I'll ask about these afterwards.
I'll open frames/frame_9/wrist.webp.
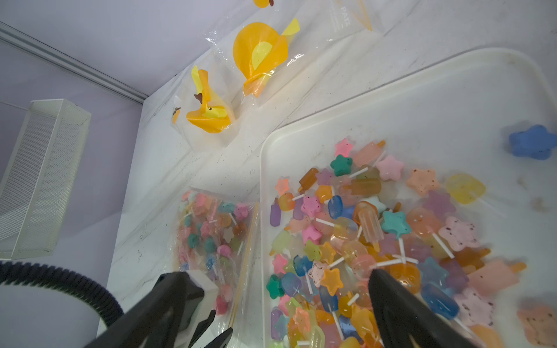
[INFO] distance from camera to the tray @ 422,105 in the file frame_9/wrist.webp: 7.6 in.
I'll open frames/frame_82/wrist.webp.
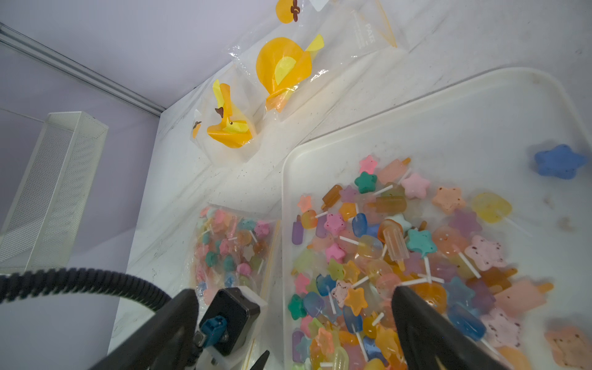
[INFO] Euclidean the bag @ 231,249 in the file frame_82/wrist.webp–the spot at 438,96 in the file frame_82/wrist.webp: 12.7 in.
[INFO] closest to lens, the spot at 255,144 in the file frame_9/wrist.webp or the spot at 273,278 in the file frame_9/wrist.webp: The spot at 273,278 in the file frame_9/wrist.webp.
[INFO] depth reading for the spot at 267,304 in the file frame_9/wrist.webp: 9.6 in.
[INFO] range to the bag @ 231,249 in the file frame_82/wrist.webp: 12.8 in.
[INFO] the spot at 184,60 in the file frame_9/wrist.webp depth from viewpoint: 22.1 in.
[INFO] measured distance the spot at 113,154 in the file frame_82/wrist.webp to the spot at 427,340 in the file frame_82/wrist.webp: 31.6 in.
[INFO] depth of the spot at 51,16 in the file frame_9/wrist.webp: 17.8 in.
